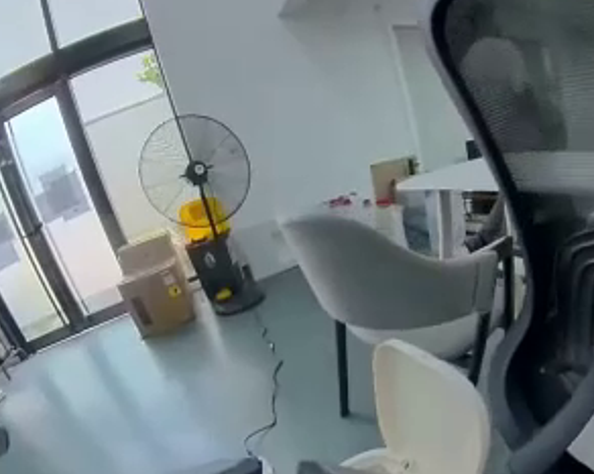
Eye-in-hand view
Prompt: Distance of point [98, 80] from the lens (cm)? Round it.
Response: 267 cm

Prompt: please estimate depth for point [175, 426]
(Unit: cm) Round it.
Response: 112 cm

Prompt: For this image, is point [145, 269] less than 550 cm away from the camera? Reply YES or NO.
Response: YES

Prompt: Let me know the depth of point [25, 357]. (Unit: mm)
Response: 2478 mm

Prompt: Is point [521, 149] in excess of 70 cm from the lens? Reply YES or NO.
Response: NO

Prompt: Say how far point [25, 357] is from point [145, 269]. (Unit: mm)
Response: 1917 mm

